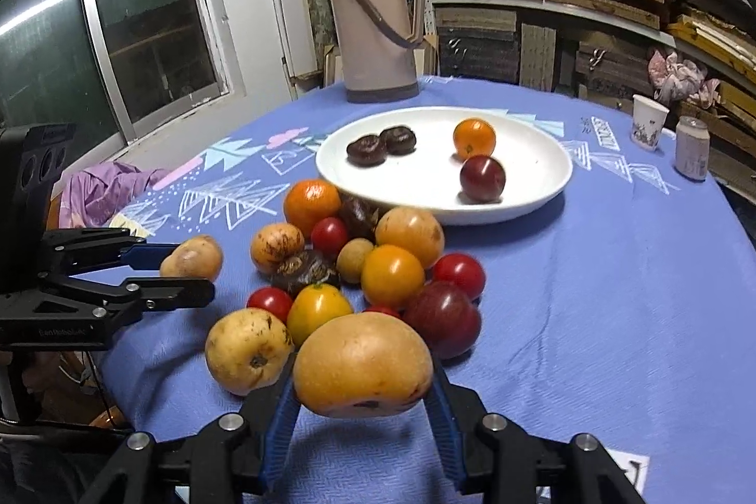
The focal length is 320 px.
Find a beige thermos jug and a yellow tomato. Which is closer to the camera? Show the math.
Beige thermos jug: pixel (376, 39), depth ≈ 47.5 cm
Yellow tomato: pixel (393, 272), depth ≈ 17.5 cm
Compare the depths: 17.5 < 47.5
Closer: yellow tomato
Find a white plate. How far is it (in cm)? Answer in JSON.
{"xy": [422, 178], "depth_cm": 29.6}
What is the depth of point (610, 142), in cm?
35.6
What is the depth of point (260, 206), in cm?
31.6
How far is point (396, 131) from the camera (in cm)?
33.5
